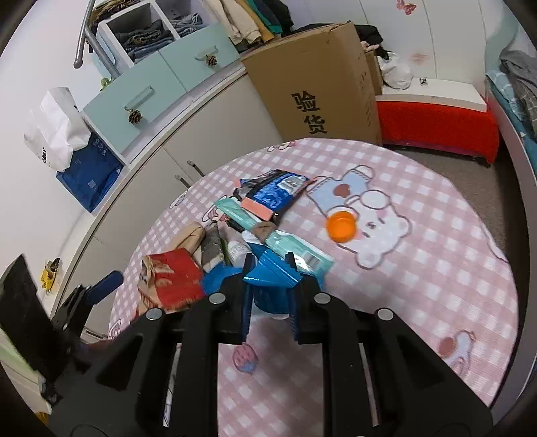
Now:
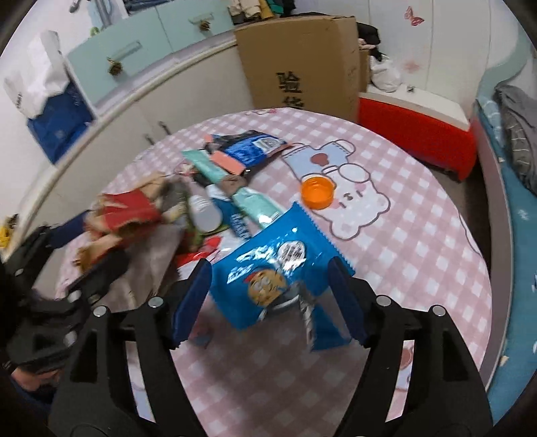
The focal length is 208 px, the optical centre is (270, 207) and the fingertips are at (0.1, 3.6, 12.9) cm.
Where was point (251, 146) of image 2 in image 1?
[276, 189]
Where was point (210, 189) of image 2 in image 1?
[244, 235]
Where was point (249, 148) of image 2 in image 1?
[275, 191]
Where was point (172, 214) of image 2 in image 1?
[212, 265]
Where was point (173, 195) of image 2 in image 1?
[211, 246]
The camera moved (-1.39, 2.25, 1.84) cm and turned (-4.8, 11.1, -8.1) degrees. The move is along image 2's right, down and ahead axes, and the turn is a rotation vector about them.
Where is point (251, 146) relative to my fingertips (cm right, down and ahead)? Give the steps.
Match in image 1: (276, 189)
Lens distortion: too large to triangulate
Estimated depth ≈ 21.2 cm
Right of the camera ≈ -1.9 cm
Down from the camera ≈ -6.4 cm
Offset = (right, down, depth) − fingertips = (-1.9, -6.4, 21.2) − (0.1, 3.6, 12.9) = (-2.0, -10.0, 8.3) cm
Would the fingertips close on that exact spot? no
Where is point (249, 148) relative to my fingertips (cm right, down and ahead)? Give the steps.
Match in image 1: (275, 191)
Lens distortion: too large to triangulate
Estimated depth ≈ 21.0 cm
Right of the camera ≈ -2.1 cm
Down from the camera ≈ -6.2 cm
Offset = (right, down, depth) − fingertips = (-2.1, -6.2, 21.0) − (0.1, 3.6, 12.9) = (-2.2, -9.8, 8.1) cm
Would the fingertips close on that exact spot? no
